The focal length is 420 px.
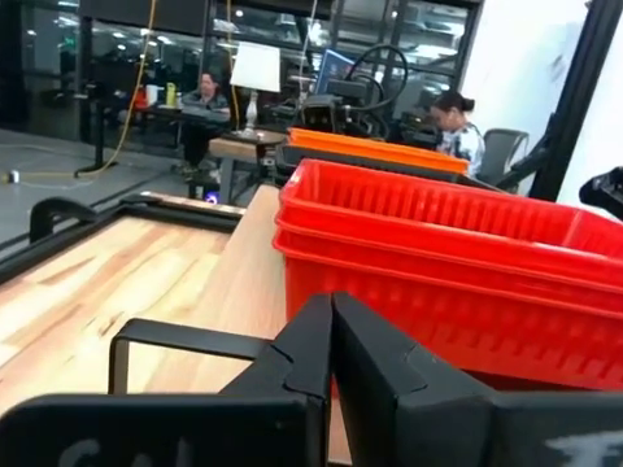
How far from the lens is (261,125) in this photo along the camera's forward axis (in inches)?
92.79

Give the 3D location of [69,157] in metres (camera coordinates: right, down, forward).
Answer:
(-2.682, -0.841, 4.504)

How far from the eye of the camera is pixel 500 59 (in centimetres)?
457.5

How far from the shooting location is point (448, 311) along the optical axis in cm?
13.7

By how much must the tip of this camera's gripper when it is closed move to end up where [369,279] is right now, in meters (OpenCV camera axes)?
(0.014, -0.005, 0.025)

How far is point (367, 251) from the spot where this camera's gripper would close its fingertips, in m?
0.028

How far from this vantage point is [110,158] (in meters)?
4.380

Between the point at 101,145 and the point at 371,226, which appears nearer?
the point at 371,226

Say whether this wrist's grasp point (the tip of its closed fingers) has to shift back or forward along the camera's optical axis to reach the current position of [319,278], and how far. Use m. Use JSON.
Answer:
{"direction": "forward", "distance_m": 0.025}

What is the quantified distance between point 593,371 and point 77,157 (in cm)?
515.7

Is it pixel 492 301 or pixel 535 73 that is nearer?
pixel 492 301

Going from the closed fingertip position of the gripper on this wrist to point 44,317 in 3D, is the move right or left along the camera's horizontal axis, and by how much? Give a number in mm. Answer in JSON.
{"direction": "left", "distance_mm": 274}

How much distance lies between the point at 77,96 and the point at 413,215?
15.560ft

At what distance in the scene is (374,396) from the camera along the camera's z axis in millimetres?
68

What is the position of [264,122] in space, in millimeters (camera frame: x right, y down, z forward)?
(-268, -622, 2354)

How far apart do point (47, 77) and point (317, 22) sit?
2.955m

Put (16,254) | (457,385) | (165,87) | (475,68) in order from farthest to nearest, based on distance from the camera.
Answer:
(475,68) → (165,87) → (16,254) → (457,385)

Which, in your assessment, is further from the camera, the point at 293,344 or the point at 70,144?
the point at 70,144

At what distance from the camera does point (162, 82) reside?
4224mm

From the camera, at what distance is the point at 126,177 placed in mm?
4285

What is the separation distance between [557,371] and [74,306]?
0.446 meters

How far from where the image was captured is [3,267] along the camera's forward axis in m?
0.462

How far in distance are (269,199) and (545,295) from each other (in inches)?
13.36

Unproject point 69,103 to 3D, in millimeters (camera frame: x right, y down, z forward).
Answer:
(-2579, -1389, 4330)

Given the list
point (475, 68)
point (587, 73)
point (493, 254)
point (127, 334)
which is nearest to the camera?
point (127, 334)

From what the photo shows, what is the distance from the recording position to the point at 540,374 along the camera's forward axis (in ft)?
0.483

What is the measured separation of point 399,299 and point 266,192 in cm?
34.9
